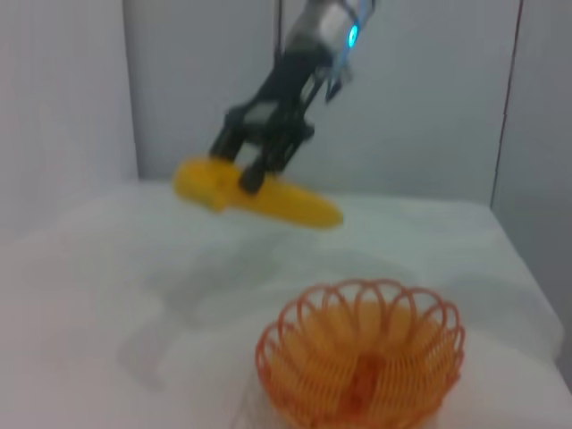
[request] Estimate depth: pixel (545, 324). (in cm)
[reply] Approx. 47.1cm.
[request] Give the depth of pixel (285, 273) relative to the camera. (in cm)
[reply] Approx. 56.5cm.
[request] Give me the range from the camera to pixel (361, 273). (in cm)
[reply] Approx. 56.7cm.
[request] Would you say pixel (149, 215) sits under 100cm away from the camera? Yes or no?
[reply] Yes.
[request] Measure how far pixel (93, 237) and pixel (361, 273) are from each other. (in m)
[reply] Approx. 0.327m.
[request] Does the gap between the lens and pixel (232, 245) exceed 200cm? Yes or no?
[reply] No.
